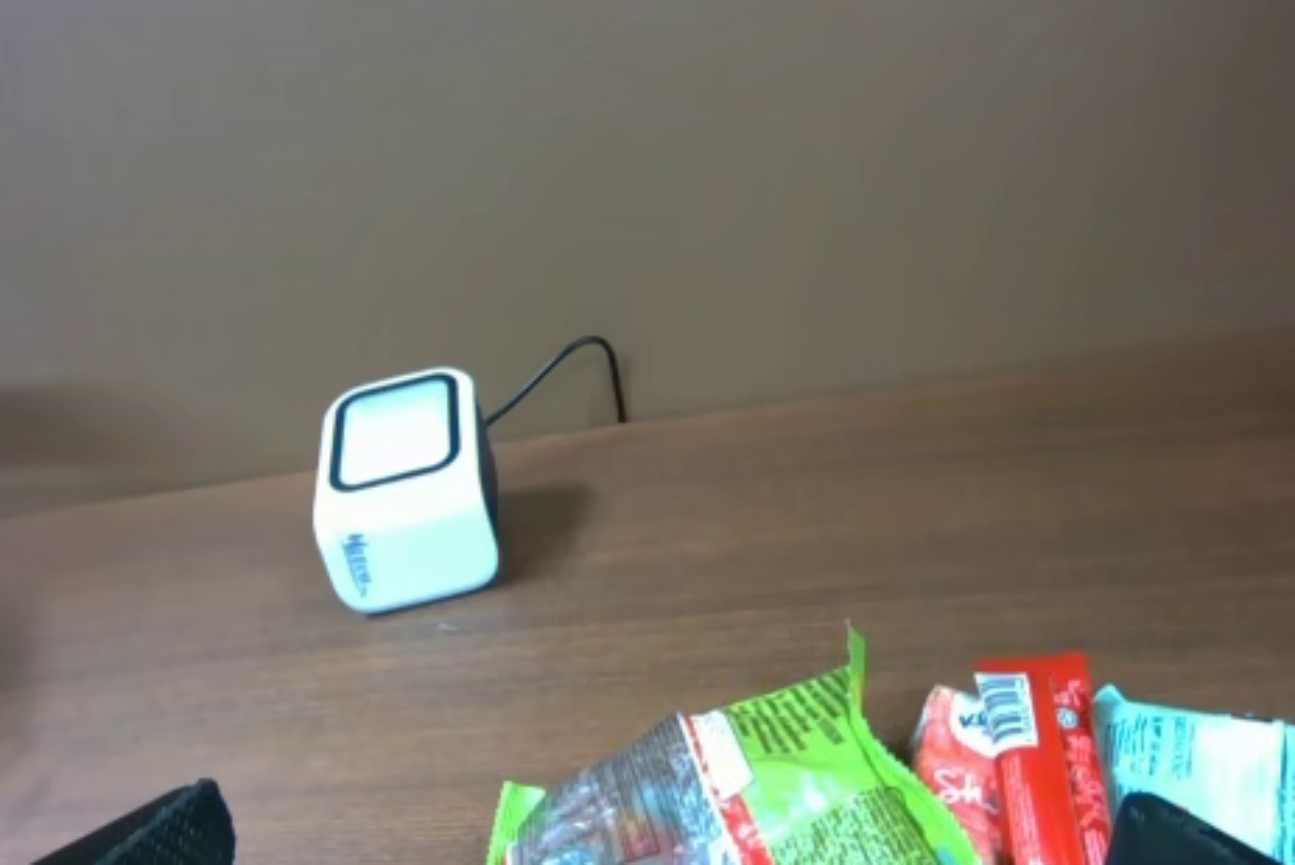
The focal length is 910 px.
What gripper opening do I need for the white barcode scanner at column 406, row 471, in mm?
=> I'd estimate 95 mm.
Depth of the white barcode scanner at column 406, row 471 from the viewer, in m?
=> It's 0.473 m away.
